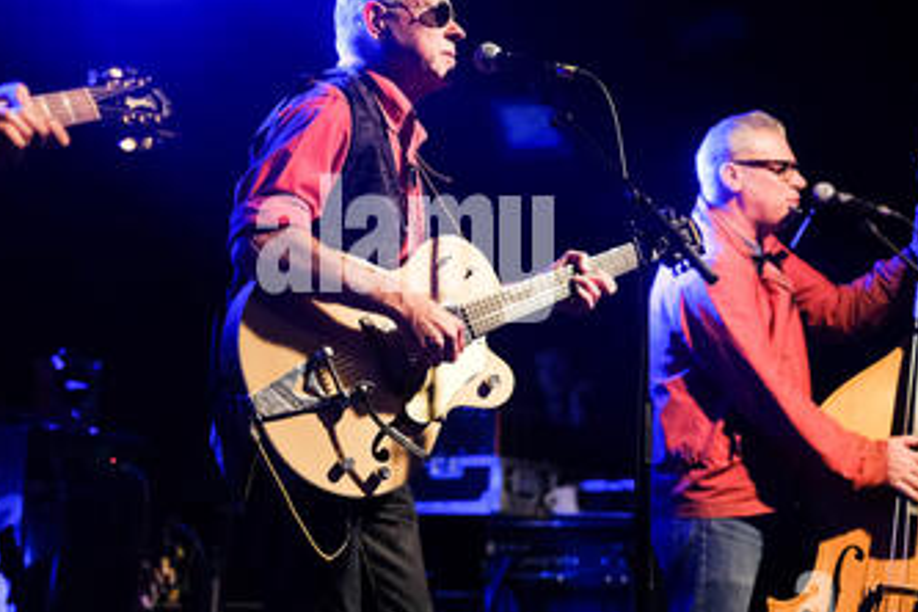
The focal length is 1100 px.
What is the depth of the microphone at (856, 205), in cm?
367.0
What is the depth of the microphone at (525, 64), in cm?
327.5
